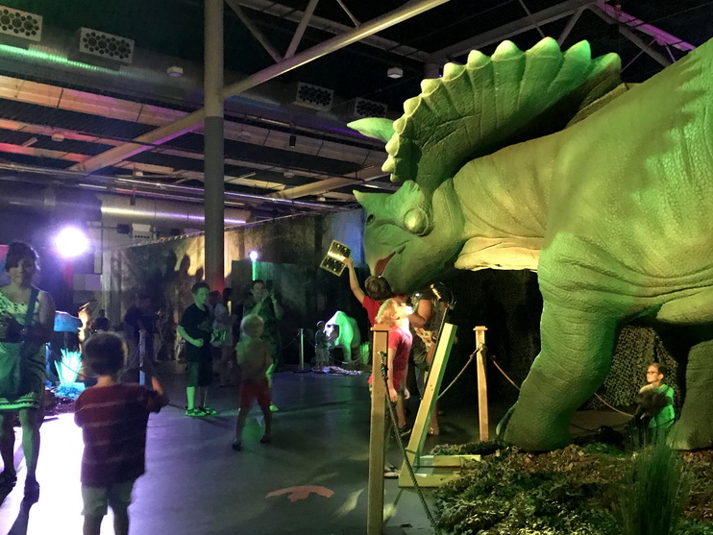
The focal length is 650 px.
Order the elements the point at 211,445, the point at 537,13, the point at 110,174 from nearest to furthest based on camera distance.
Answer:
the point at 211,445 < the point at 537,13 < the point at 110,174

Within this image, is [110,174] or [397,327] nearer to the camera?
[397,327]

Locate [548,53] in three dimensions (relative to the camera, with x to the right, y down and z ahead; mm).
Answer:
(958, -1065, 3232)

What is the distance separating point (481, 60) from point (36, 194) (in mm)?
14727

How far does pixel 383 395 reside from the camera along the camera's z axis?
298 centimetres

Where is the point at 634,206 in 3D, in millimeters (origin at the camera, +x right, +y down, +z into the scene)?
(1240, -269, 2832)

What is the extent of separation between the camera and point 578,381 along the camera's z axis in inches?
122

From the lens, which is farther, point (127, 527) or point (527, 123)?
point (527, 123)

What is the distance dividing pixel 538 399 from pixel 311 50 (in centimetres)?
637

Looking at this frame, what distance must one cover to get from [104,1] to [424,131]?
24.4ft

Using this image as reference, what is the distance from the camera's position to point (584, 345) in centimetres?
308

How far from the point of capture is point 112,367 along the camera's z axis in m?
2.83

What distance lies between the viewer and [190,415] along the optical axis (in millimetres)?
6581

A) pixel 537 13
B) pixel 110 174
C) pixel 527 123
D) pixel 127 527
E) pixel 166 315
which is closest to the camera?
pixel 127 527

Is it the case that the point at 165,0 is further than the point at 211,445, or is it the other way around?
the point at 165,0

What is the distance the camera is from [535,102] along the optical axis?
3377mm

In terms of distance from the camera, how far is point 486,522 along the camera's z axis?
2862 millimetres

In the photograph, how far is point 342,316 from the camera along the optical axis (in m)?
11.5

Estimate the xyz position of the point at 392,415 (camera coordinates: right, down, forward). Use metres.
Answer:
(0.17, 0.69, 2.96)

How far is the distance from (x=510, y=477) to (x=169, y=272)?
10.8 meters

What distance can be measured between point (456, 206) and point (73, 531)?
268cm

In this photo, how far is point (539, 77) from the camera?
330cm

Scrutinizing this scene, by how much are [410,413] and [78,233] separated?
13.3 meters
